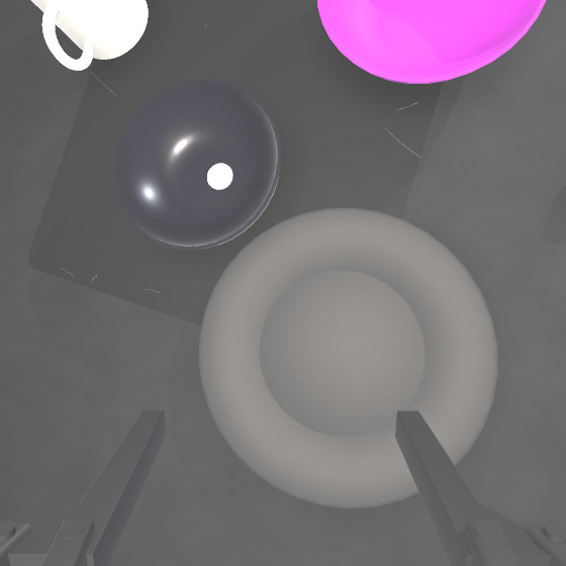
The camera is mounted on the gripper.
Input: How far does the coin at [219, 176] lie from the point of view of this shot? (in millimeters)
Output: About 398 millimeters from the camera.
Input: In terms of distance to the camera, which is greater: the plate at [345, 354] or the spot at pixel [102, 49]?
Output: The spot at pixel [102, 49] is the farther one.
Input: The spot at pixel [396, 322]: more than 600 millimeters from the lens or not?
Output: no
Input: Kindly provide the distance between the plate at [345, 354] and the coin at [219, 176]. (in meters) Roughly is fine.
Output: Looks like 0.20 meters.
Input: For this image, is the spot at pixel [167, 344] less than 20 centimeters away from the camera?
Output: no
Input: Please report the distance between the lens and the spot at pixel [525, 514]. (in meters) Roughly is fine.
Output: Roughly 0.32 meters from the viewpoint.
